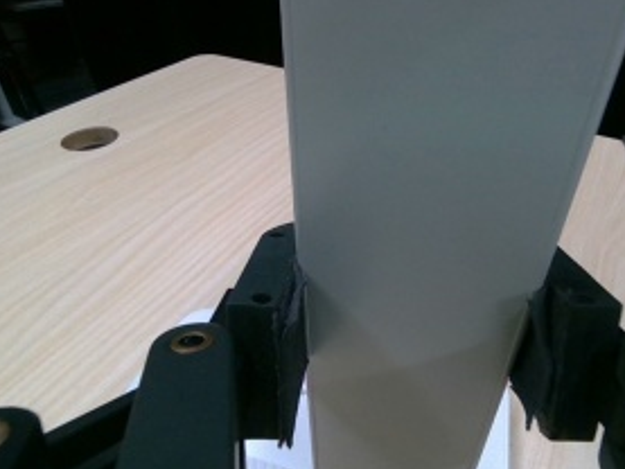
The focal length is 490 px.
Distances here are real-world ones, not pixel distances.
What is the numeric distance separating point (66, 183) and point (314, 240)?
0.381m

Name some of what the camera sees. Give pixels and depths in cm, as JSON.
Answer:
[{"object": "upright panel", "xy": [447, 147], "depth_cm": 6.6}]

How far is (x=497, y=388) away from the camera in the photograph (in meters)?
0.090

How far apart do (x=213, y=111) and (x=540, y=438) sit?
16.53 inches

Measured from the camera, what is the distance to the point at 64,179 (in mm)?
412

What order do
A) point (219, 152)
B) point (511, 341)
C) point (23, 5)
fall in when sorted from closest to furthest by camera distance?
point (511, 341) < point (219, 152) < point (23, 5)

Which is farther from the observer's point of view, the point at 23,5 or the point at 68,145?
the point at 23,5

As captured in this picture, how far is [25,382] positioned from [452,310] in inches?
9.73

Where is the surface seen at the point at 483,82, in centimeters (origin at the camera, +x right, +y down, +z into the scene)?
(2.2, -1.9, 6.0)

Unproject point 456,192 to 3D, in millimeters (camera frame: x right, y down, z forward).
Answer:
(21, -6, 69)

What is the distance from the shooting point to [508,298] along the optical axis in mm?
79

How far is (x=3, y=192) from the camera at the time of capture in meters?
0.399

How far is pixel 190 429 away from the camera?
55mm

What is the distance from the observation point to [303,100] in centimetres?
6.7

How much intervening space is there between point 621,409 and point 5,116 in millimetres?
2072

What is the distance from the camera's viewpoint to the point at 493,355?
86 millimetres

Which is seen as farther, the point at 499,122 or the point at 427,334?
the point at 427,334

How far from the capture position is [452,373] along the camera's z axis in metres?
0.090
